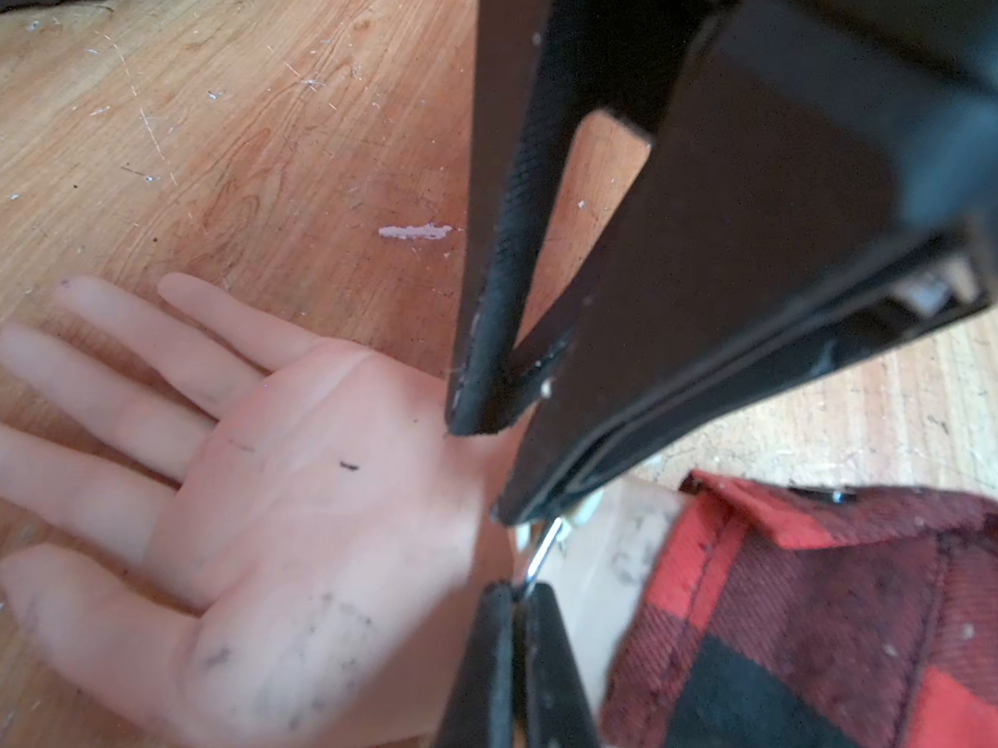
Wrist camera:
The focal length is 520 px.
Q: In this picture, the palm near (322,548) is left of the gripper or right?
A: left
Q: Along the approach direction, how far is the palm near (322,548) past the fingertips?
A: 0.6 inches
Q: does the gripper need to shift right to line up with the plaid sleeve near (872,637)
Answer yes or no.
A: yes
